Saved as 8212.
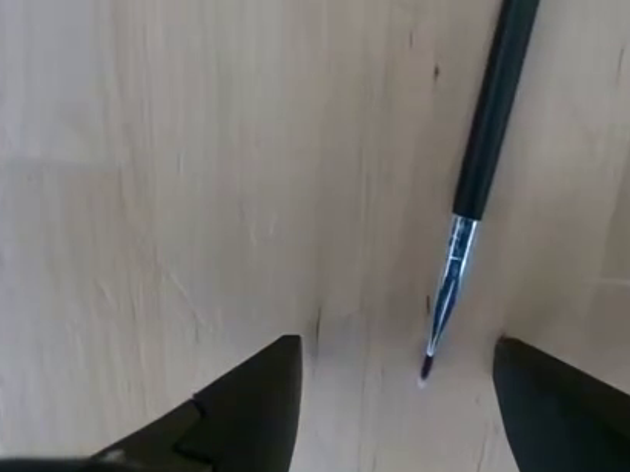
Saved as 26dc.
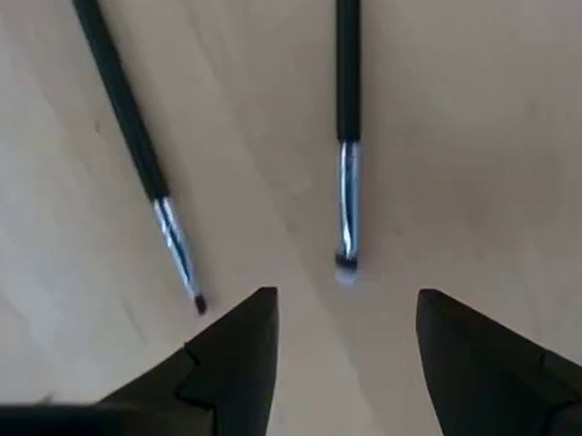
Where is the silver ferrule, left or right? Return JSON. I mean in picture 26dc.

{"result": "left"}

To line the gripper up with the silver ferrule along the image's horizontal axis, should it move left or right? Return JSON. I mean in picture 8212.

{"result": "right"}

